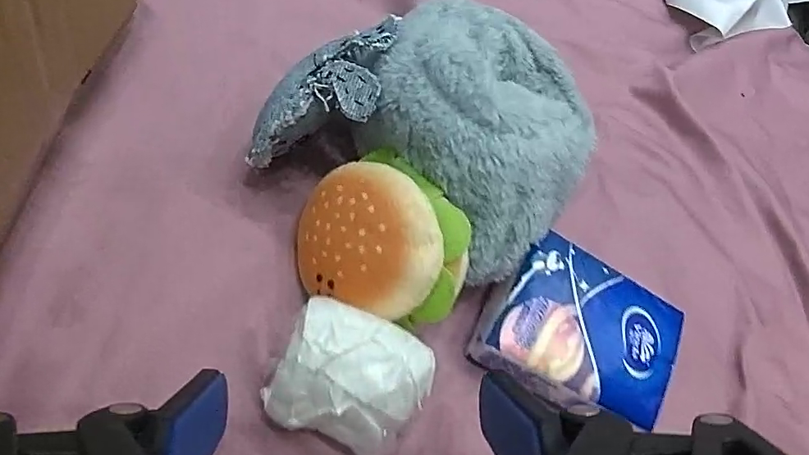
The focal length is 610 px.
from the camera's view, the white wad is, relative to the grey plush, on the left.
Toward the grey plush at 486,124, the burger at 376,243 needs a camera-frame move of 3.2 cm right, 3.4 cm up and 0.1 cm back.
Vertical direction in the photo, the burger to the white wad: down.
